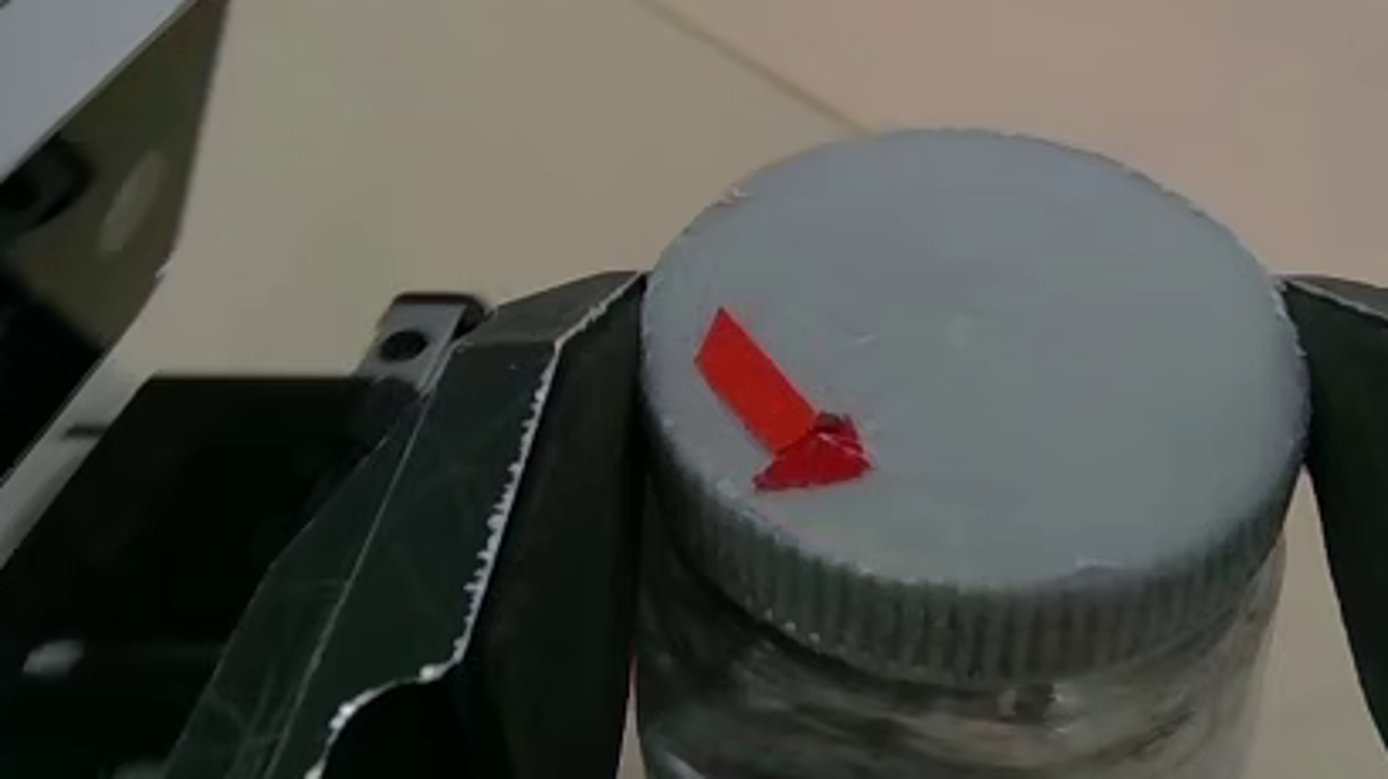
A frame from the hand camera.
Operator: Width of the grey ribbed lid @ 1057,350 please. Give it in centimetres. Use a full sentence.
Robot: Width-wise, the grey ribbed lid @ 1057,350 comes in at 4.2 cm.
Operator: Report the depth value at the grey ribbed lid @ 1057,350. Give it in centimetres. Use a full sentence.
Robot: In this image, the depth of the grey ribbed lid @ 1057,350 is roughly 8.8 cm.
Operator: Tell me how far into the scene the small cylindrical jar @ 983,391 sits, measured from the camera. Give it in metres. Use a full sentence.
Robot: The estimated depth of the small cylindrical jar @ 983,391 from the camera is 0.085 m.
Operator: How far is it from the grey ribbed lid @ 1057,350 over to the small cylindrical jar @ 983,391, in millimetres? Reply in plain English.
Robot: Straight-line distance, the grey ribbed lid @ 1057,350 to the small cylindrical jar @ 983,391: 7 mm.
